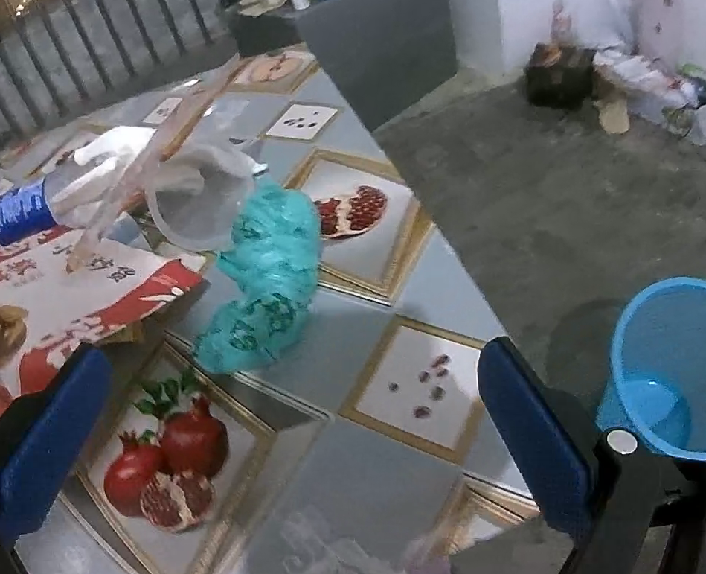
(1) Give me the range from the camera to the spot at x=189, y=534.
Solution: 7.9 inches
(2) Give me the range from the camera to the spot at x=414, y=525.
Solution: 7.7 inches
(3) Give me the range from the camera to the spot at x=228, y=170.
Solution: 15.7 inches
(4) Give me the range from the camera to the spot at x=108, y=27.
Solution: 72.8 inches
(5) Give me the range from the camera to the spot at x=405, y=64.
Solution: 47.0 inches
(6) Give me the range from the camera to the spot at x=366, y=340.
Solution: 10.3 inches
